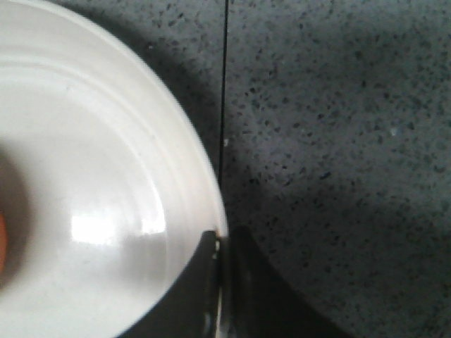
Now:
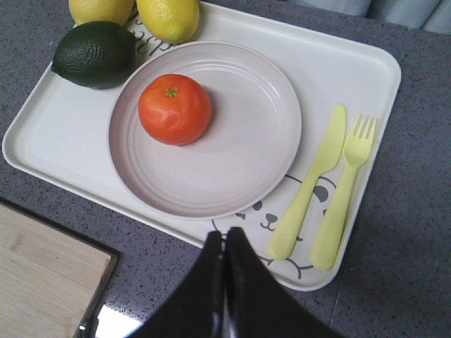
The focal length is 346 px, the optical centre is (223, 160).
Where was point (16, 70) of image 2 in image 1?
out of view
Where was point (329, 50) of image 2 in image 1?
out of view
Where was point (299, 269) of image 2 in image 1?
out of view
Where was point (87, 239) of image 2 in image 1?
out of view
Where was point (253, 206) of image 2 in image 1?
out of view
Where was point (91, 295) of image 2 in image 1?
out of view
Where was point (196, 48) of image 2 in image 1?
out of view
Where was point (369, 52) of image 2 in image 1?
out of view
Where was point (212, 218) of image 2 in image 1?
out of view
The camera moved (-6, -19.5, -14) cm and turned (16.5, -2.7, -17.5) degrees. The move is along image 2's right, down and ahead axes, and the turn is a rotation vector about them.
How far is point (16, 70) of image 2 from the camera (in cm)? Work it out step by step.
Same point in image 1: out of view, so can't triangulate
Estimated depth ≈ 43.2 cm
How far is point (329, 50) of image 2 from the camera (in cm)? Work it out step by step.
Same point in image 1: out of view, so can't triangulate
Estimated depth ≈ 38.7 cm
